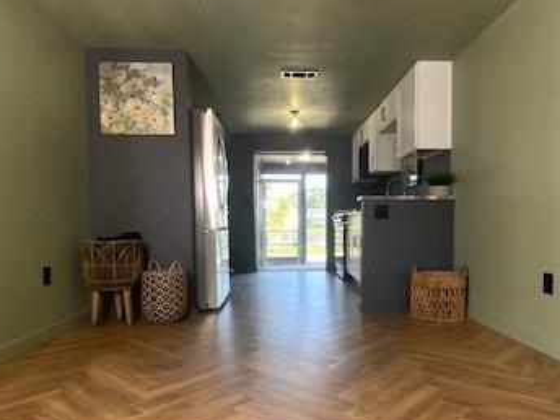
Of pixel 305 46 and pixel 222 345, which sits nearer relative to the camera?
pixel 222 345

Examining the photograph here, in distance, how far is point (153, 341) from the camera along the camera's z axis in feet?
8.10

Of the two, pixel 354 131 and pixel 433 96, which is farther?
pixel 354 131

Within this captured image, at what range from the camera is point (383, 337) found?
2.39 m

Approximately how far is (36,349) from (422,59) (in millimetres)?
3439

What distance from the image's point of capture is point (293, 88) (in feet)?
13.7

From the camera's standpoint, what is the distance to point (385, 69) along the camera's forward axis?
3.57 metres

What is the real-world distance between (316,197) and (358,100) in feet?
7.82

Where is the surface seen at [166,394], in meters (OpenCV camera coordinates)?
(-0.45, 0.77, 1.65)

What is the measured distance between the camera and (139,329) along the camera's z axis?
9.06ft

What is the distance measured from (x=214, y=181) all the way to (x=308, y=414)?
222cm

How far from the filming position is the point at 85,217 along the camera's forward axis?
3194mm

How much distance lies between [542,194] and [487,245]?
65 centimetres

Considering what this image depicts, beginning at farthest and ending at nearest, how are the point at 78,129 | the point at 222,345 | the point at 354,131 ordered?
the point at 354,131
the point at 78,129
the point at 222,345

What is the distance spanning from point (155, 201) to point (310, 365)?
76.7 inches

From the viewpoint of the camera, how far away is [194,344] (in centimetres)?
237

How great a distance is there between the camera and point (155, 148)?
10.8 ft

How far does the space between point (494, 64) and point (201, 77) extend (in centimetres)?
246

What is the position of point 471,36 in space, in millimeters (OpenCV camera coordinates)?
(1409, -1247, 2882)

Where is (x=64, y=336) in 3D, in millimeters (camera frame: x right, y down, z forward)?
(-1356, 820, 2643)

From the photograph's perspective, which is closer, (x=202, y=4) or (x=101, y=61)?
(x=202, y=4)

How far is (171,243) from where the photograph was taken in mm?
3305

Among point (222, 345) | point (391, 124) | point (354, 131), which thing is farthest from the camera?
point (354, 131)
